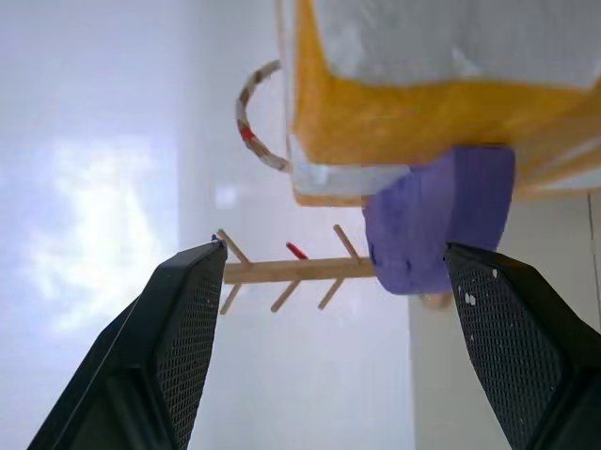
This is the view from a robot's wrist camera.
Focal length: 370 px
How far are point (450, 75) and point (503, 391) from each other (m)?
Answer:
Approximately 0.069 meters
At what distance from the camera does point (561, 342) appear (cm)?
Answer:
Approximately 6.2 centimeters
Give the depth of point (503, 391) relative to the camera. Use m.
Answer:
Approximately 0.076 meters
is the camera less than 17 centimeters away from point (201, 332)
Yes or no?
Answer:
Yes
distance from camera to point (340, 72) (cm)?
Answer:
Approximately 8.0 centimeters
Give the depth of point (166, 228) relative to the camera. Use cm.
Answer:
Approximately 54.1 centimeters
